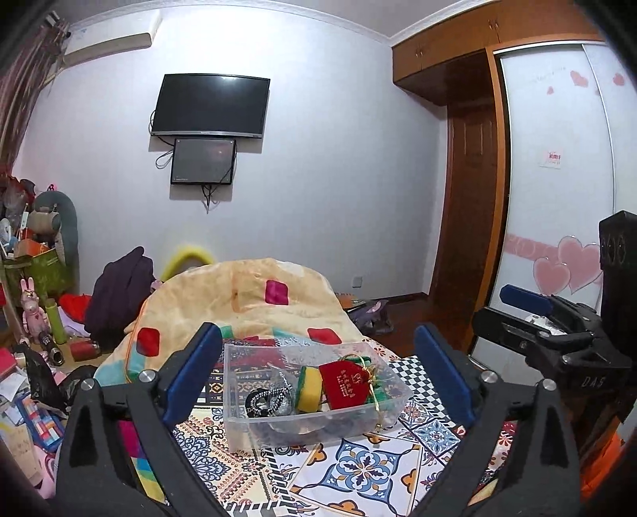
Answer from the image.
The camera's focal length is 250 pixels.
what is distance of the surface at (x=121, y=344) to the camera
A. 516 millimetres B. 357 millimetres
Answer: A. 516 millimetres
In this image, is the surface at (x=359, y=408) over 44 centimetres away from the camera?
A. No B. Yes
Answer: A. No
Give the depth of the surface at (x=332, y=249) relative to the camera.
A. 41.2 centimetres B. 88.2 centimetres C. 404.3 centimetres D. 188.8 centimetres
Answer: D. 188.8 centimetres
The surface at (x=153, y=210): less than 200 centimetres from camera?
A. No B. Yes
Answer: B. Yes
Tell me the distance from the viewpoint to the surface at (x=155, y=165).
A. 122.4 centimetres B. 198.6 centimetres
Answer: A. 122.4 centimetres
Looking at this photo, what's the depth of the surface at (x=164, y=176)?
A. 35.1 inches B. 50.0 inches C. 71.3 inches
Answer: B. 50.0 inches
